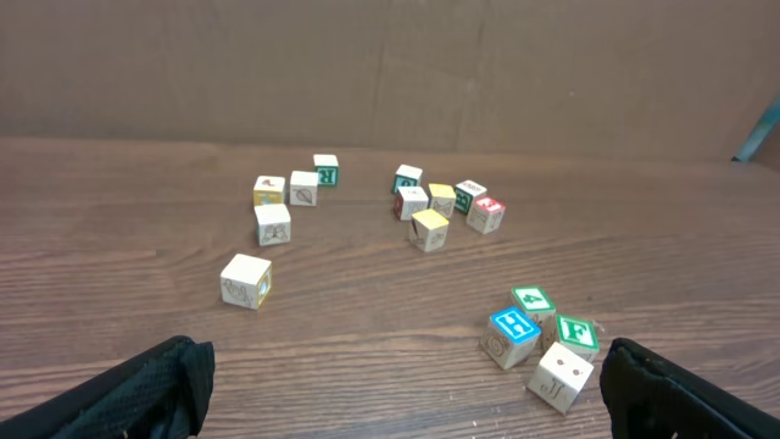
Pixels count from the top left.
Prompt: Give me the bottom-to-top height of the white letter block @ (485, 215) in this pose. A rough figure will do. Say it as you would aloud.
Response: Three centimetres

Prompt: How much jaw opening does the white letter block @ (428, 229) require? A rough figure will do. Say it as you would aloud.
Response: Four centimetres

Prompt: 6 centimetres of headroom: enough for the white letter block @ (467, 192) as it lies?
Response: Yes

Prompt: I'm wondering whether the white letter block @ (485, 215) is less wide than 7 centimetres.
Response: Yes

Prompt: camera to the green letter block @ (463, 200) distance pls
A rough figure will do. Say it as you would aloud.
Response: Forty-nine centimetres

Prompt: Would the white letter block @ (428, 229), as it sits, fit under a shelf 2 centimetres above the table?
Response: No

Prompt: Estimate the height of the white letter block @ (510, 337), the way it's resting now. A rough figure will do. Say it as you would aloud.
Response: Three centimetres

